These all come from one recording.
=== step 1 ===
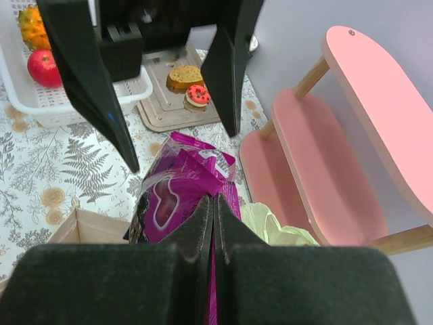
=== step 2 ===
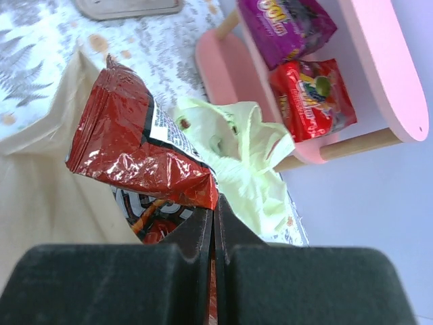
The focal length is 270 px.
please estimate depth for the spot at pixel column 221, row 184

43.9 centimeters

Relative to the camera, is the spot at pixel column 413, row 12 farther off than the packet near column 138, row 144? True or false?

True

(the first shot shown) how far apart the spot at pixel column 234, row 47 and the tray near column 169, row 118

51.6 centimeters

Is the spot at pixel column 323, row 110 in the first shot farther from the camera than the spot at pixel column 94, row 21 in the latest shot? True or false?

True

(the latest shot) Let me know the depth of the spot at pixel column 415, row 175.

51.8 centimeters

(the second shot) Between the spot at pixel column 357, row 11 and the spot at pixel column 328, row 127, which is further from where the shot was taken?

The spot at pixel column 328, row 127

